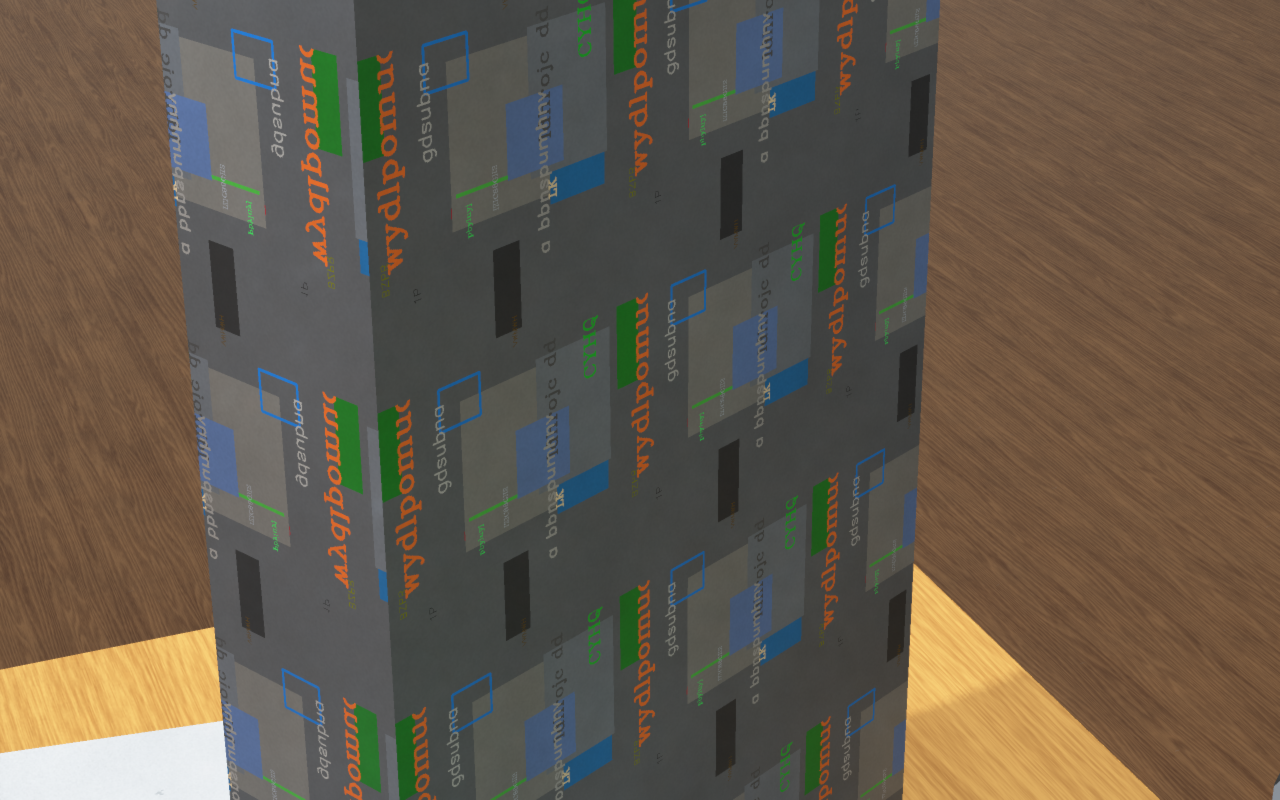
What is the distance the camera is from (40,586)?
106.55 inches

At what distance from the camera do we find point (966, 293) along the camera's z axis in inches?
135.29

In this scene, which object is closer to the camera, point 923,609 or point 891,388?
point 891,388

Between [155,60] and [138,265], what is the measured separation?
3.237 ft

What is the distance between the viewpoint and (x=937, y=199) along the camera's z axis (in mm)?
3770

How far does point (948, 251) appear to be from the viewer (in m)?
3.578

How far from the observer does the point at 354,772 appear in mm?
524

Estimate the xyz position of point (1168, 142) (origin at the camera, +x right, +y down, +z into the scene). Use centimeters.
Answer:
(85.7, -41.7, 399.9)

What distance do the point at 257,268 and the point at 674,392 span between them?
10.6 cm

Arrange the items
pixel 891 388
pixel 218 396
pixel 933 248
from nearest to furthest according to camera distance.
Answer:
pixel 218 396 < pixel 891 388 < pixel 933 248

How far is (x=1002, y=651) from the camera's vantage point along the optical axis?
0.793m

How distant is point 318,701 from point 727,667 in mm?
115

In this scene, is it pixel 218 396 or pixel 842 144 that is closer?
pixel 218 396

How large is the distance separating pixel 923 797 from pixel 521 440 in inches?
10.08

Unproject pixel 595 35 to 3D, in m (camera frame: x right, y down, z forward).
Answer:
(-0.009, -0.073, 0.495)

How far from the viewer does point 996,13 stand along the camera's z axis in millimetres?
4664

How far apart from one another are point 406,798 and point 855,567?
0.517ft

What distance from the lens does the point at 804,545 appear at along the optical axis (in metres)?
0.608

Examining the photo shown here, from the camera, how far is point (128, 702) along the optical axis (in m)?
0.769

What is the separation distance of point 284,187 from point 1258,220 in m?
3.365

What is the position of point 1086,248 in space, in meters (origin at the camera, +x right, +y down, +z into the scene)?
(0.649, -0.220, 3.585)

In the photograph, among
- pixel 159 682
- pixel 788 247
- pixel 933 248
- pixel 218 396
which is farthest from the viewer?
pixel 933 248
